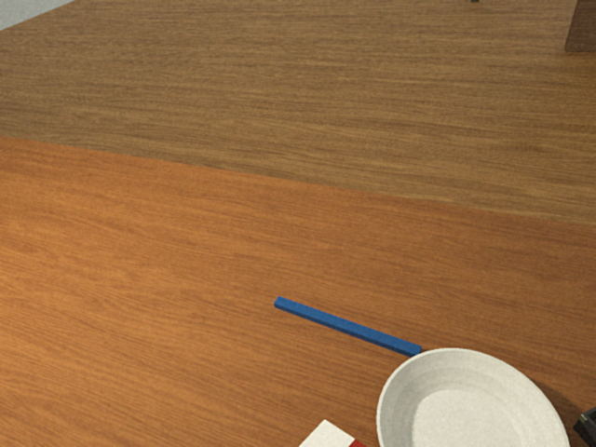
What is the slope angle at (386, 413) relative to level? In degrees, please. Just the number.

52

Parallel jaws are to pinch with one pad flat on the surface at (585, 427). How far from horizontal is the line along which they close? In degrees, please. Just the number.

0

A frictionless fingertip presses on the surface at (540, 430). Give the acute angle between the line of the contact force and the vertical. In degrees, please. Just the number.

49

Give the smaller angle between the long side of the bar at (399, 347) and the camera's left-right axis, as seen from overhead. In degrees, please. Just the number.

28

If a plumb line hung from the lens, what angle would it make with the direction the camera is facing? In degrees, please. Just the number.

49

